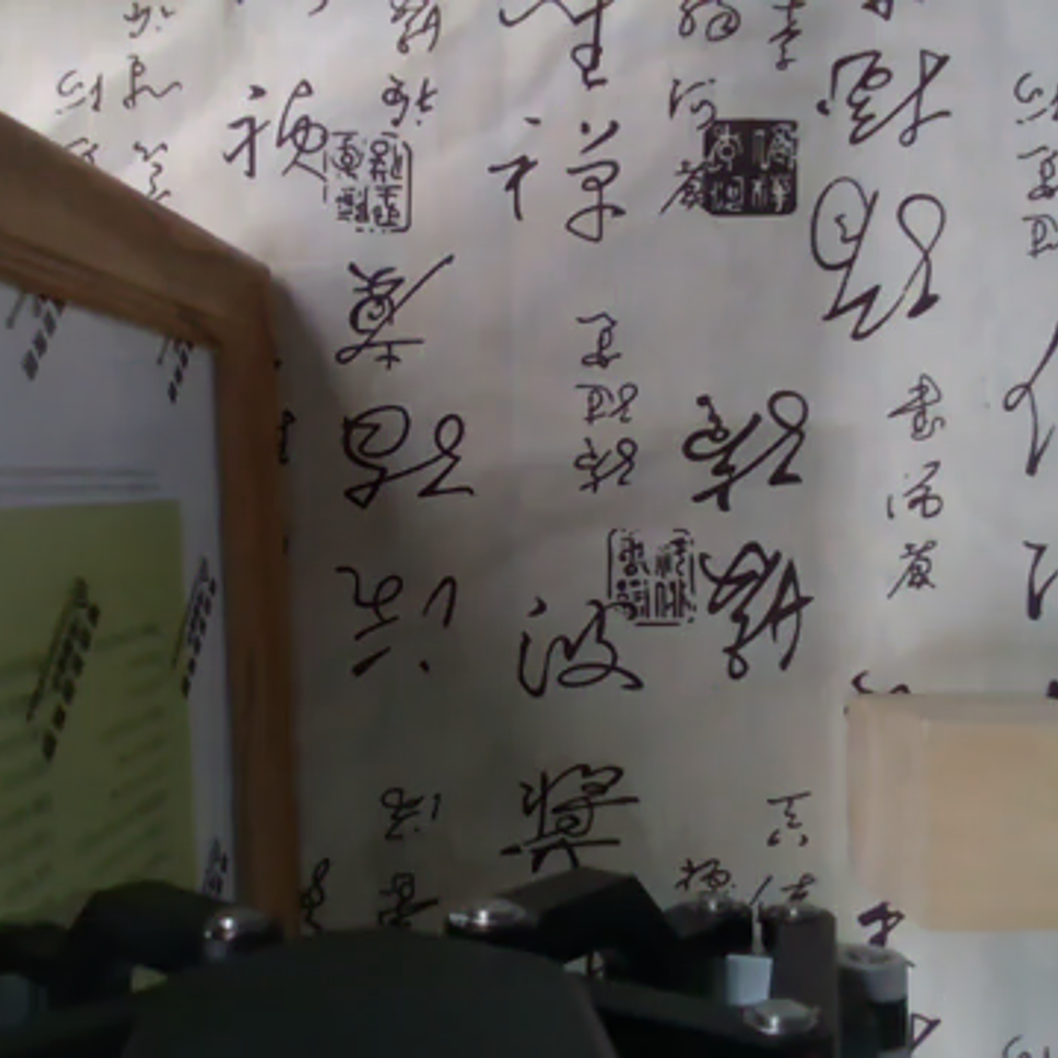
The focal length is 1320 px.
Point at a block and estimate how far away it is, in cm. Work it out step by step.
Position in the image: (988, 774)
Endpoints: (993, 697), (993, 930)
Span in the image = 930 − 697 = 233 px
Physical span ≈ 6.5 cm
Depth = focal length × physical span ÷ span in the image = 1320 × 6.5 ÷ 233 = 36.8 cm
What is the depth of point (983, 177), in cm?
42.1
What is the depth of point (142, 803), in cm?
28.0
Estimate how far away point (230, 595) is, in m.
0.377
